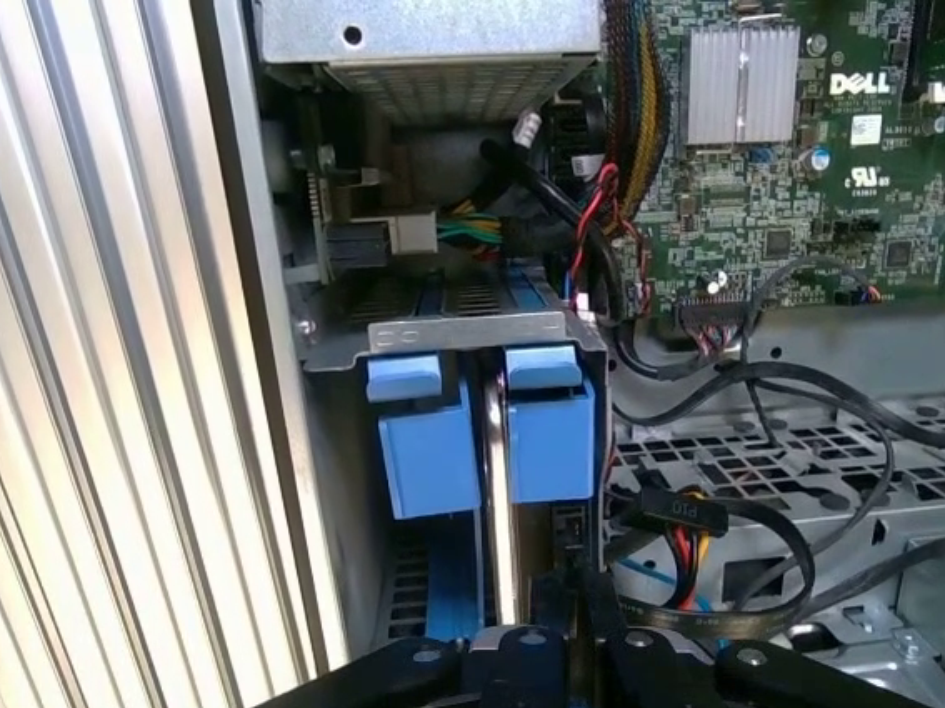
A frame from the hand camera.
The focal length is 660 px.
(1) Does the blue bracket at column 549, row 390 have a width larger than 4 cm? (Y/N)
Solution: N
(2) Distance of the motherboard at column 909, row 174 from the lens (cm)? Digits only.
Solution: 28.5
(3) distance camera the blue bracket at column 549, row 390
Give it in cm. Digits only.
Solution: 15.8
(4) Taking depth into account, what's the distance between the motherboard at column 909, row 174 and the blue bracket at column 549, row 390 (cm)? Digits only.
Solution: 22.8
